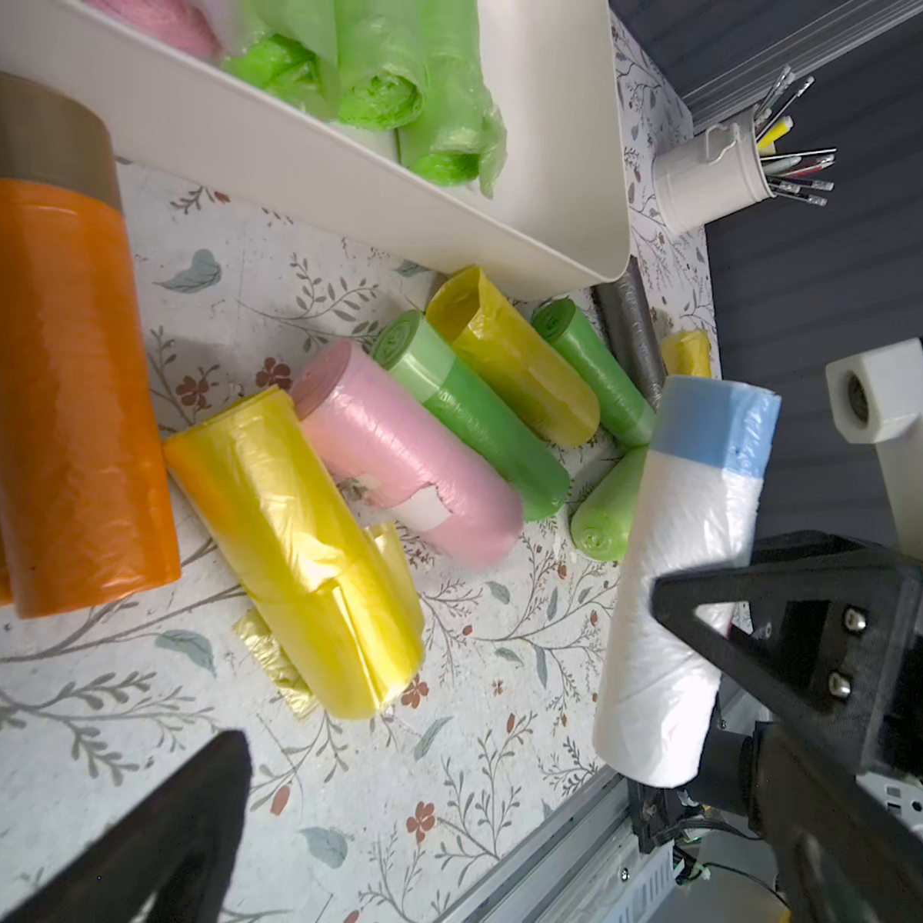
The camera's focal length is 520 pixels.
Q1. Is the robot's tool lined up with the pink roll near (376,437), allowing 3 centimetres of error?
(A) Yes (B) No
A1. (B) No

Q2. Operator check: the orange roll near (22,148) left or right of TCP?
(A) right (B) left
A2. (B) left

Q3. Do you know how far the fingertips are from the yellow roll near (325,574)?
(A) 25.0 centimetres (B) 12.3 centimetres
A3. (B) 12.3 centimetres

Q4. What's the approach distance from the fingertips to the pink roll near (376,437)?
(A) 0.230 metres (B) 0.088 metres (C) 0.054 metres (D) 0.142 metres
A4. (D) 0.142 metres

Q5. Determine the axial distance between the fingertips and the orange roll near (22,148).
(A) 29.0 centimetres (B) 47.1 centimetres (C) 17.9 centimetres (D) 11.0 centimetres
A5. (D) 11.0 centimetres

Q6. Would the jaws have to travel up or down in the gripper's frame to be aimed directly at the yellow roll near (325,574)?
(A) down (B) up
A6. (A) down

